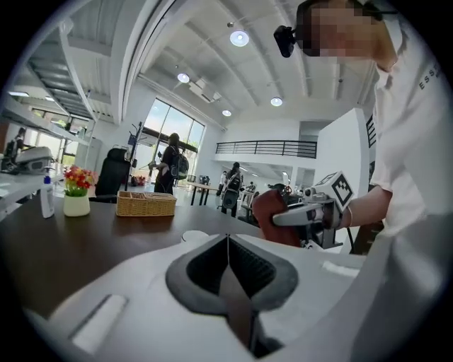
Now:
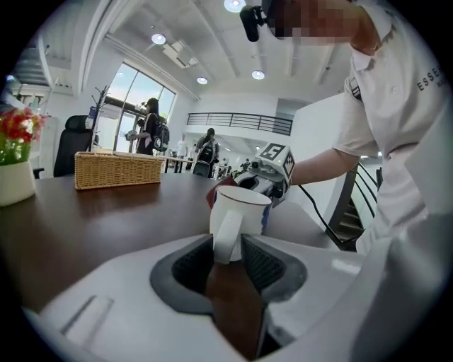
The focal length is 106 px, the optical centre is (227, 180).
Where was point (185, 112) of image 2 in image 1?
[213, 141]
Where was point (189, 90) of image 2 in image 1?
[216, 122]
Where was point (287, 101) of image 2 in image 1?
[309, 122]
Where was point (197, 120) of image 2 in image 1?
[224, 149]
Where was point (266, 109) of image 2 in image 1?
[289, 134]
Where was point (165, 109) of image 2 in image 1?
[197, 140]
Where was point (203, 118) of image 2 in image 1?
[230, 147]
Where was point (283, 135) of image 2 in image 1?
[309, 158]
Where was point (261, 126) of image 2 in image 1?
[286, 151]
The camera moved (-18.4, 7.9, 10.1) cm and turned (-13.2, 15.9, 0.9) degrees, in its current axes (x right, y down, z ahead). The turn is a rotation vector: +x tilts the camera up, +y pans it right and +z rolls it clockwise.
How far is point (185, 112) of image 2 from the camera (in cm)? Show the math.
Match in image 1: (213, 141)
Lens distortion: too large to triangulate
Depth ≈ 548.6 cm
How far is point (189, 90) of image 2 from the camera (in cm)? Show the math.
Match in image 1: (216, 122)
Lens distortion: too large to triangulate
Depth ≈ 477.0 cm
